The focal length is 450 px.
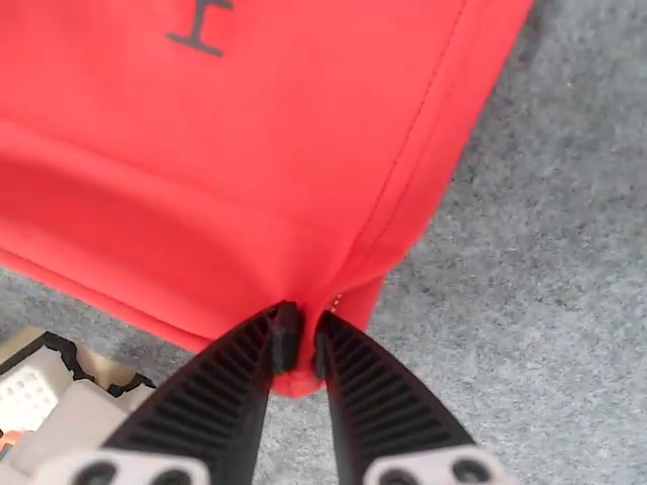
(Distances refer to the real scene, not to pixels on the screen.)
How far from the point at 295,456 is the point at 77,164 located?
0.194 m

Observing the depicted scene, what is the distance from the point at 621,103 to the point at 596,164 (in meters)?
0.021

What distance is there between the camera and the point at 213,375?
9.9 cm

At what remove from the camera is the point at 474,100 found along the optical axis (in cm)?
14.0

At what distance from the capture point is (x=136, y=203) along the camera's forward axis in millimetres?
177

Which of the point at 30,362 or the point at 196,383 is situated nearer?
the point at 196,383

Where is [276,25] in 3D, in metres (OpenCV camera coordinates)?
(-0.018, -0.067, 0.141)

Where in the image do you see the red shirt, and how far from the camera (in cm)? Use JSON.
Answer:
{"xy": [253, 151], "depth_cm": 16.2}

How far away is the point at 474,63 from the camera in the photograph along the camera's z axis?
135 mm

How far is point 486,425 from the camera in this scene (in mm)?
236

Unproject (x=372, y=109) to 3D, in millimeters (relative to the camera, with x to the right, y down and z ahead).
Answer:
(13, -43, 147)

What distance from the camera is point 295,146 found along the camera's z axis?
0.519 feet

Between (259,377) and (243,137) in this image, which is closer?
(259,377)

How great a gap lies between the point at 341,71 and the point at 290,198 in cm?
4.8

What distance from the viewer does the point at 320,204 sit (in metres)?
0.165

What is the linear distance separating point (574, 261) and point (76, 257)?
0.196 metres

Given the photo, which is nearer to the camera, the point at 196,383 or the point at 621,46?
the point at 196,383

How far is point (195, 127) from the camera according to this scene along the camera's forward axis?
16.2 cm
